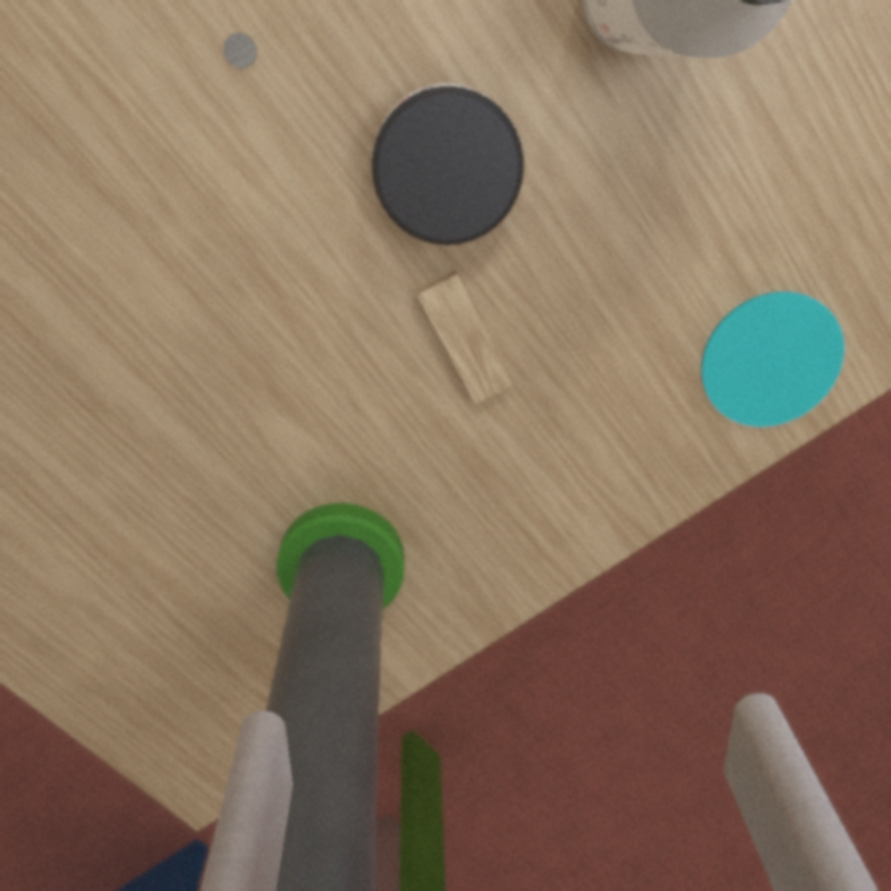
How far forward must the end effector still travel before its fingertips draw level with the can? Tell me briefly. About 40.6cm.
Determine the axial distance between the fingertips and the block. Tell me briefly. Something like 42.6cm.
Advance the TCP 90cm along its approach direction: would it remain short of the point at x=365, y=223? (Y/N) N
How far in front of the end effector tip, along its axis, is the point at x=433, y=284? Answer in a sentence. It's 43.2cm.
The point at x=338, y=96 within 30cm of the fingers' ends? (Y/N) N
Teleop check: in the wrist view, should I jog up or down to line up with the can, and how far? Tell me briefly. Roughly 1.8cm up.
Estimate how far the point at x=433, y=284 sits to the left or right of the gripper tips. Tell me briefly. From here, 0.1cm left.
